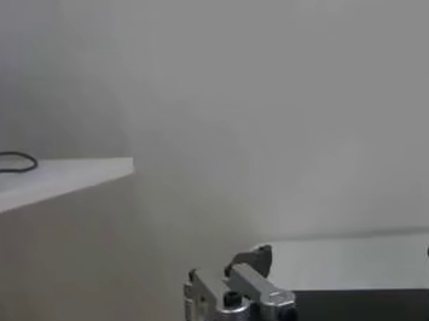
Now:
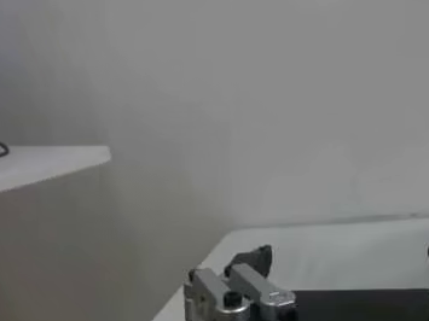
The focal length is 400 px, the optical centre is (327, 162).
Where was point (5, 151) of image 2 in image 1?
[34, 164]
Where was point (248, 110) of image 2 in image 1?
[272, 120]
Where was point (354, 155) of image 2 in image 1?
[382, 164]
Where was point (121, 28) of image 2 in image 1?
[146, 40]
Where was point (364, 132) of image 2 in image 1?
[392, 140]
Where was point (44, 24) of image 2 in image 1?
[72, 38]
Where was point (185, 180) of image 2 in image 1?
[209, 191]
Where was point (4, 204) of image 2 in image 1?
[34, 216]
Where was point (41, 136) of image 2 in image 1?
[69, 149]
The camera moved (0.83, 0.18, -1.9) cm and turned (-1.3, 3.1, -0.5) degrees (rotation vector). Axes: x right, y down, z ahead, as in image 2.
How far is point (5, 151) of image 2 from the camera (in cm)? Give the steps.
Match in image 1: (34, 164)
Lens distortion: too large to triangulate
Depth ≈ 53.1 cm
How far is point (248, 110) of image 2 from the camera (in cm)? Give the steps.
Match in image 1: (272, 120)
Lens distortion: small
Without the rotation = (272, 120) rotated by (1.3, -3.1, 0.5) degrees = (250, 110)
Disparity in x = 250 − 248 = 2 px, too small to triangulate
Depth ≈ 69.6 cm
